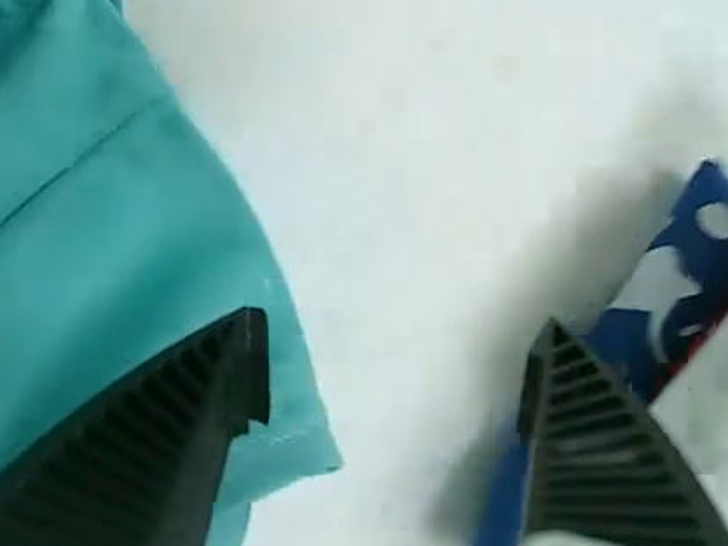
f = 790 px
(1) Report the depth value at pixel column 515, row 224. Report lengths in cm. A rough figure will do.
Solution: 23
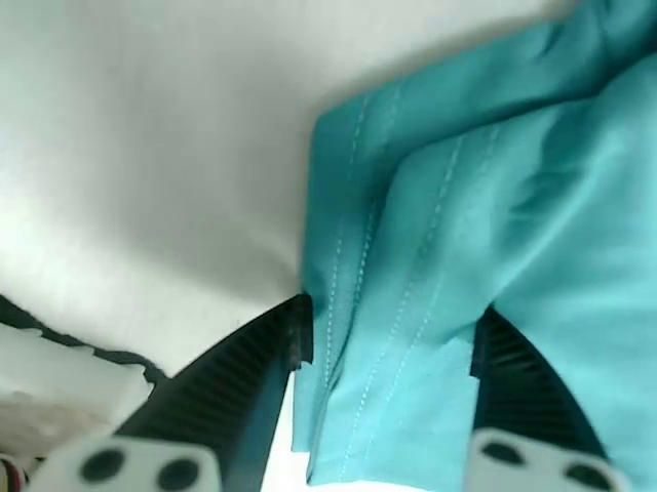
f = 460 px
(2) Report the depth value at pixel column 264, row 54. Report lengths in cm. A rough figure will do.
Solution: 9
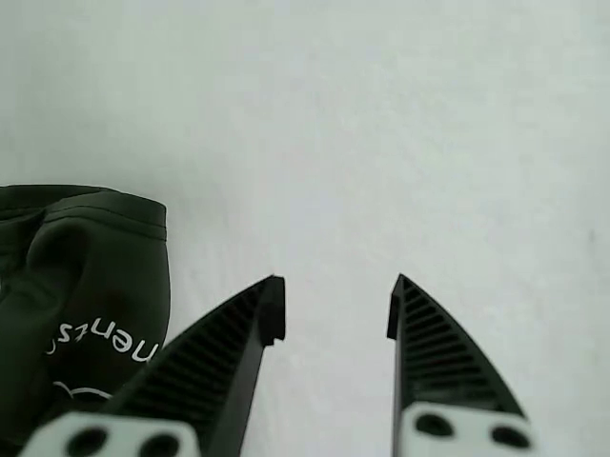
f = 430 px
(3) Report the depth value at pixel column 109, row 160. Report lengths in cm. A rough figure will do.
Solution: 24
